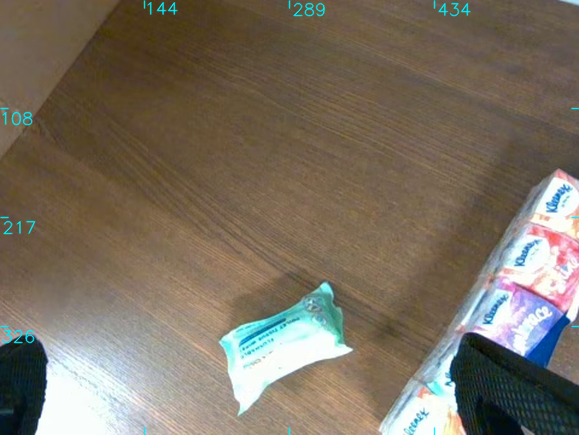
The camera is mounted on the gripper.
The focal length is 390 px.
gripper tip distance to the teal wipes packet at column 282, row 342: 25.3 centimeters.
